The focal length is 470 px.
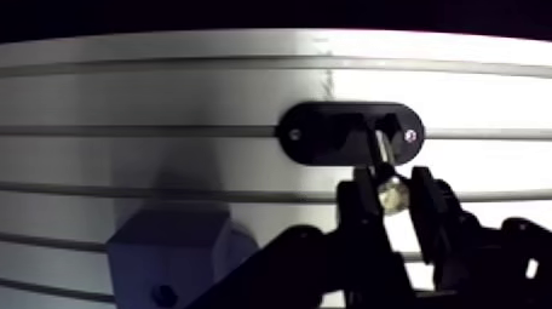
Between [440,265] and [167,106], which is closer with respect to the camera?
[440,265]

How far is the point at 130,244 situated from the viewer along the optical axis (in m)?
0.290

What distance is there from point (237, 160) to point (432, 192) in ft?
0.684

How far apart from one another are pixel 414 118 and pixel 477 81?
0.058 m

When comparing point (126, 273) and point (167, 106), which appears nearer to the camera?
point (126, 273)

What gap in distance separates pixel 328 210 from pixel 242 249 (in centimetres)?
7.1

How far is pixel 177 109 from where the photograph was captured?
0.338m

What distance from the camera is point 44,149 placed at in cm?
35.4

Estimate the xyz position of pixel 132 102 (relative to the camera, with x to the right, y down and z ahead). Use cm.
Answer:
(-10.9, -3.9, 33.9)

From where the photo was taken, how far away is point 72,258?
1.229 ft

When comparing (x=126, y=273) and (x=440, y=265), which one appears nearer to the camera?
(x=440, y=265)

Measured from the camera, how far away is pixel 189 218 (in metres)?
0.341

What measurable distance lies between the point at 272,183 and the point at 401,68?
0.127 m

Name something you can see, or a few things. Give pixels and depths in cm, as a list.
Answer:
- black holder (327, 135): 31.9 cm
- grey block (167, 255): 28.8 cm

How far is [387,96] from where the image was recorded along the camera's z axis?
0.324 m

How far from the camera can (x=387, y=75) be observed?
321 millimetres

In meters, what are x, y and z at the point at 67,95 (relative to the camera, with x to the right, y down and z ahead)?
(-0.167, -0.046, 0.342)

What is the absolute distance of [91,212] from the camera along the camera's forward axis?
36.2 centimetres
